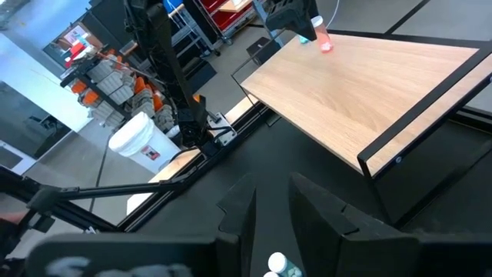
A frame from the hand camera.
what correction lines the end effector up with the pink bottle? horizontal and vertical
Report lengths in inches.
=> right 5.2 inches, up 2.7 inches
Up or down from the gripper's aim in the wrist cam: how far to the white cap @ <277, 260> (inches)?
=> down 8.6 inches
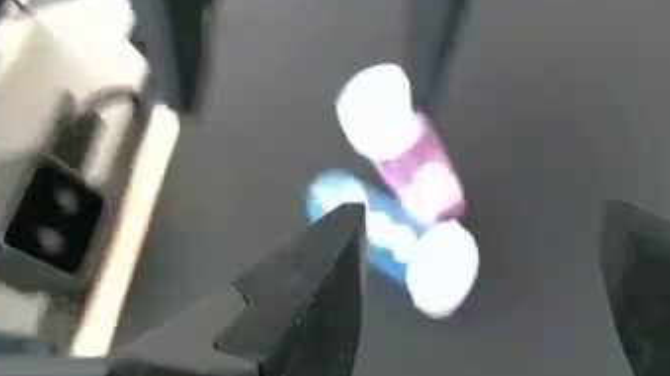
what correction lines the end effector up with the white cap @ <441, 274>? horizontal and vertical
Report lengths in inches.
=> left 0.1 inches, down 2.6 inches
